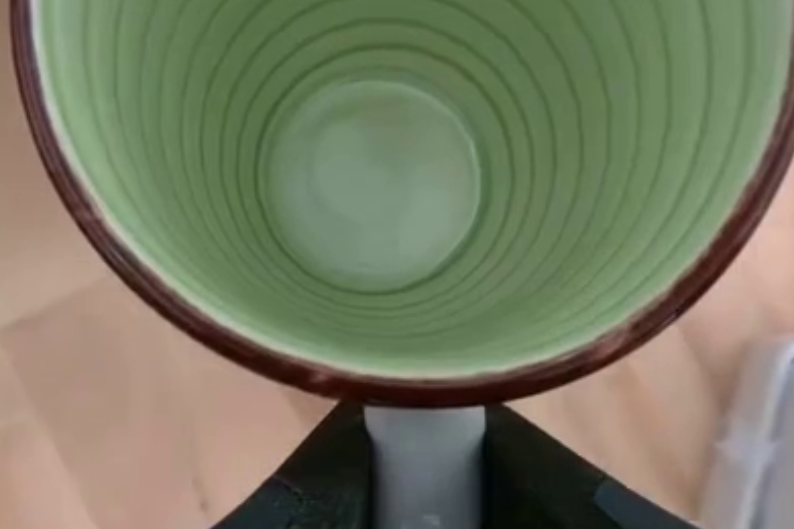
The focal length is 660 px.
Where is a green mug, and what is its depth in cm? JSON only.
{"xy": [418, 147], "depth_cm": 14.7}
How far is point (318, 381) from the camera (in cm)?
6.7
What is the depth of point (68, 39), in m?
0.08
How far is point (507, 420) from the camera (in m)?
0.09
